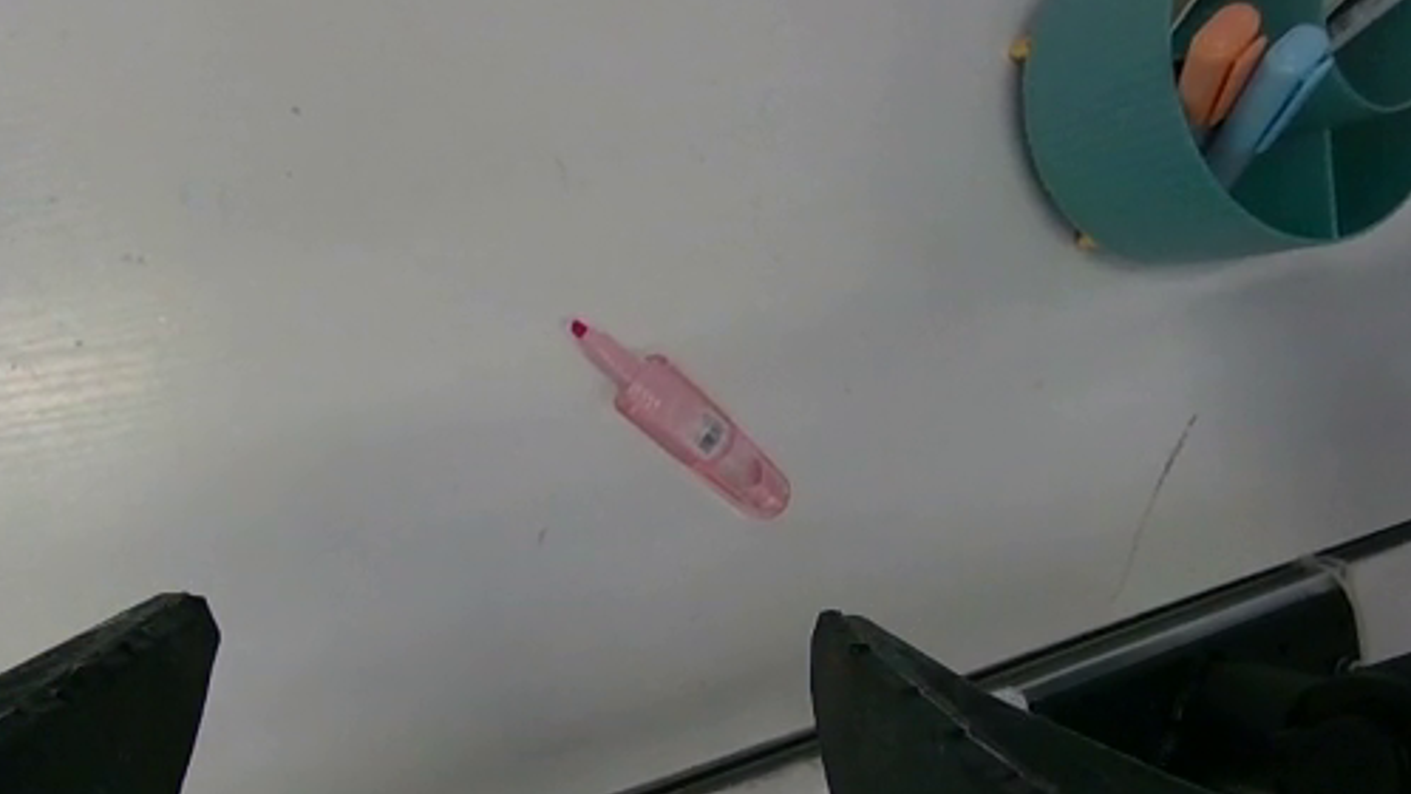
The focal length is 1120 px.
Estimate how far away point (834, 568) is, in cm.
47.3
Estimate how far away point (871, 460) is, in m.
0.475
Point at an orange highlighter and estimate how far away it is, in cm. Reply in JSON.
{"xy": [1225, 46], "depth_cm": 37.5}
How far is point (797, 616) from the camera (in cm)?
46.9
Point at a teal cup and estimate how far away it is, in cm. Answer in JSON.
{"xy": [1112, 146], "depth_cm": 42.9}
